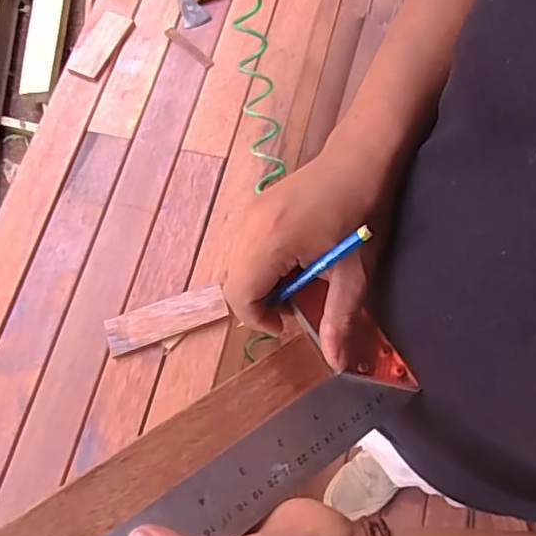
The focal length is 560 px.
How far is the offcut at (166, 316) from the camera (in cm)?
90.3
